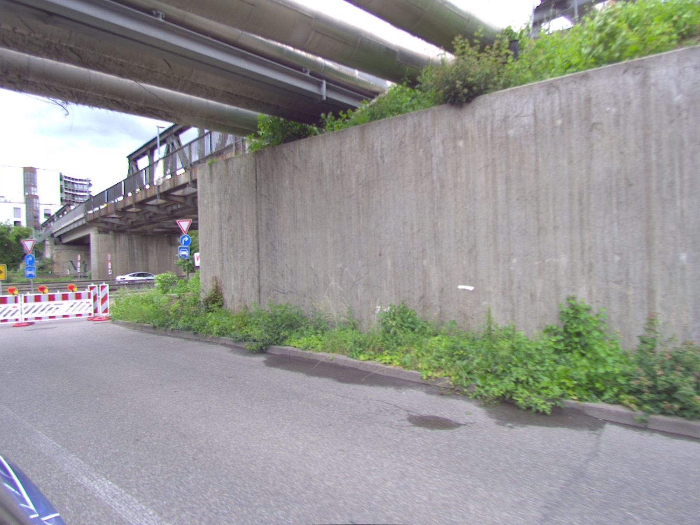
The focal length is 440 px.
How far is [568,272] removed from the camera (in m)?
5.61

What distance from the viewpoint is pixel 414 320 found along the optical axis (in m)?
6.94

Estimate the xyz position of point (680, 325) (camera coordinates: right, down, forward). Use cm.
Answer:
(375, 69, 485)

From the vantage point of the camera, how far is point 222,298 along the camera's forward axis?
11432 mm

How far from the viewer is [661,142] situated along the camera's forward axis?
4.90 m

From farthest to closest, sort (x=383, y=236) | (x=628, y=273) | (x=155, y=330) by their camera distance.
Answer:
(x=155, y=330), (x=383, y=236), (x=628, y=273)

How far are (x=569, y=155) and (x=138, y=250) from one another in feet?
151

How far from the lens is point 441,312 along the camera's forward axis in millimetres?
6884

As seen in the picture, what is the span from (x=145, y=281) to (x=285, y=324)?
38064 millimetres

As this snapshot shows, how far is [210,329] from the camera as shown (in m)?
9.26

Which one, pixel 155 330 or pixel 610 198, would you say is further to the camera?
pixel 155 330

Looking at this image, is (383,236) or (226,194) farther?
(226,194)

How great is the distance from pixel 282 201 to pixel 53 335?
8140 millimetres

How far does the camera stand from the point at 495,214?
6225mm

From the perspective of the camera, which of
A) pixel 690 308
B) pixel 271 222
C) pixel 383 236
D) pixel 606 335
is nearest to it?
pixel 606 335

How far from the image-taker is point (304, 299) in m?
9.16

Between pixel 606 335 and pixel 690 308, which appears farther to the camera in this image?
pixel 690 308

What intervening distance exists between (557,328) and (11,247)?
7286cm

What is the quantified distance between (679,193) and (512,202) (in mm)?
1894

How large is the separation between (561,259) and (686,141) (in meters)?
1.83

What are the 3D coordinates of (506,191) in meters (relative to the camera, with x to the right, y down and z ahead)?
(2.22, -0.98, 6.12)

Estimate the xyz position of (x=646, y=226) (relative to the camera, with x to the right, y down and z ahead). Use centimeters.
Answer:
(347, -40, 502)

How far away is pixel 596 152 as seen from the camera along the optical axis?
210 inches
